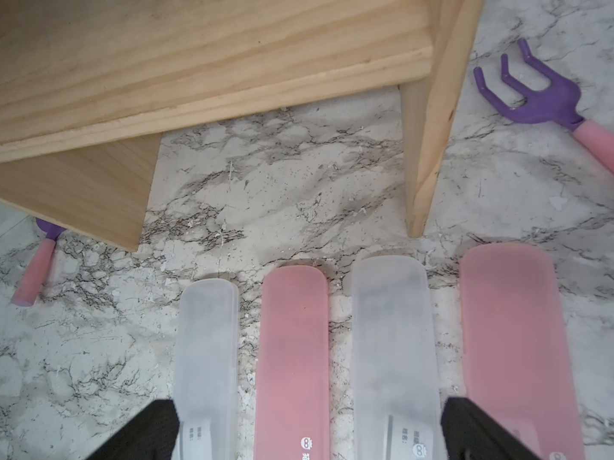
Query: How far should I advance the hand so its fingertips are level with the purple fork at [551, 107], in cm?
Result: 27.4
Query: If I want the fingers aimed exactly at the purple fork at [551, 107], how do I shift them without going forward, in cm? Use signs: + is right and up.
Result: (26.1, 8.2)
Query: What translation, sideways and vertical only, points the jaws at the pink case at [292, 435], in cm? Count right and up as positive.
Result: (-1.1, -18.9)
